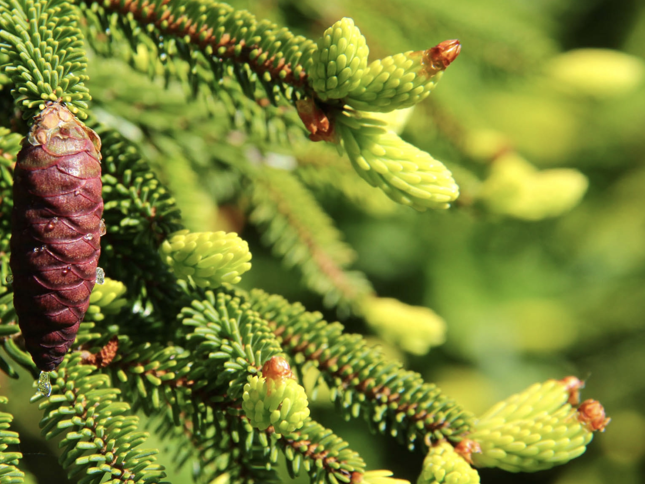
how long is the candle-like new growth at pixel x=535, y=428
approx. 1.3 in
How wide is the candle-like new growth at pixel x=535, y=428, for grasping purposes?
approx. 0.8 in
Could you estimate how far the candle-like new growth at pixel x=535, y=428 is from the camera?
approx. 7.3 in
